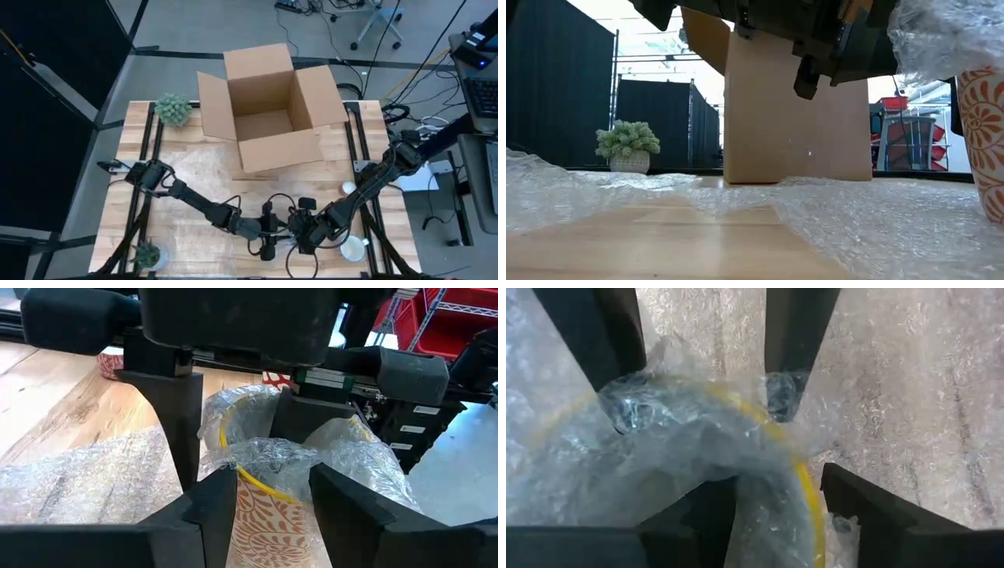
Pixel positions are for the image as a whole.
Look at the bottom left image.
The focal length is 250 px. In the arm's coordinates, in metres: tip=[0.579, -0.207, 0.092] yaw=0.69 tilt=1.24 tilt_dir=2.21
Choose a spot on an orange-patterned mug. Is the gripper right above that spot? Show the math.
Orange-patterned mug: at (269, 524)
Going straight down, the gripper lands at: (274, 474)
Offset right in the image ≈ 0.002 m
Offset up in the image ≈ -0.010 m
Image right, in the arm's axes = (cos(yaw), sin(yaw)) = (cos(0.69), sin(0.69)) = (0.771, 0.637)
Image up, in the arm's axes = (-sin(yaw), cos(yaw)) = (-0.637, 0.771)
Move = offset right * image right + offset up * image up = 0.002 * (0.771, 0.637) + (-0.010) * (-0.637, 0.771) = (0.008, -0.006) m
Goal = tip + move = (0.579, -0.207) + (0.008, -0.006) = (0.587, -0.213) m
Distance to move = sqrt(0.008^2 + (-0.006)^2) = 0.010 m
Lined up (within 0.02 m)? 0.010 < 0.02, so yes
